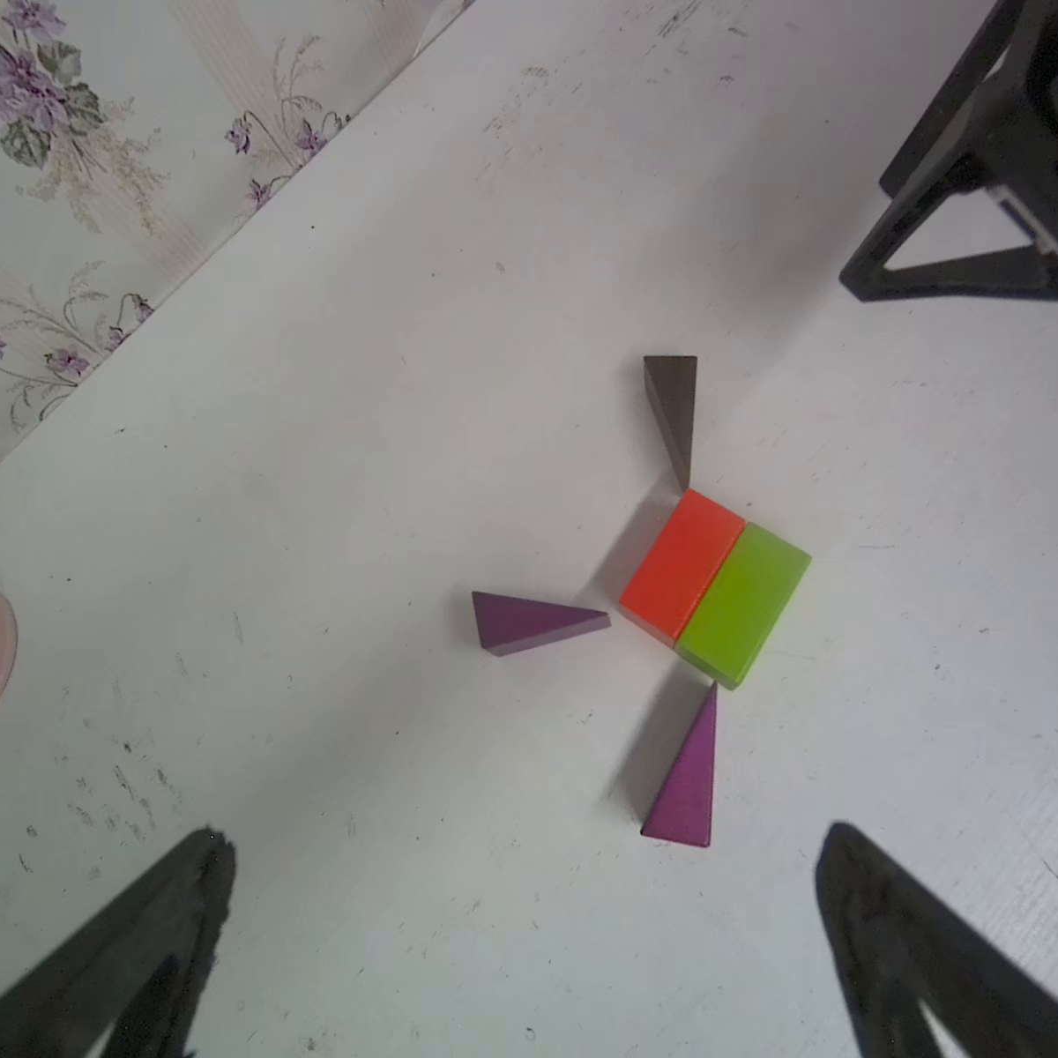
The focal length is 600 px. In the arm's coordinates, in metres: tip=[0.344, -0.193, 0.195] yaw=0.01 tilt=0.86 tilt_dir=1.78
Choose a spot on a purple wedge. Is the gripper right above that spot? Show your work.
Purple wedge: pixel (687, 778)
Where the gripper would land: (619, 800)
Error right in the picture ≈ 0.029 m
Error up in the picture ≈ 0.009 m
Picture right, in the arm's axes = (cos(yaw), sin(yaw)) = (cos(0.01), sin(0.01)) = (1.000, 0.010)
Picture up, in the arm's axes = (-sin(yaw), cos(yaw)) = (-0.010, 1.000)
Move = error right × picture right + error up × picture up = 0.029 × (1.000, 0.010) + 0.009 × (-0.010, 1.000) = (0.029, 0.009) m
Goal = tip + move = (0.344, -0.193) + (0.029, 0.009) = (0.373, -0.184) m
Distance to move = √(0.029² + 0.009²) = 0.030 m
Lined up (within 0.02 m)? 0.030 ≥ 0.02, so no
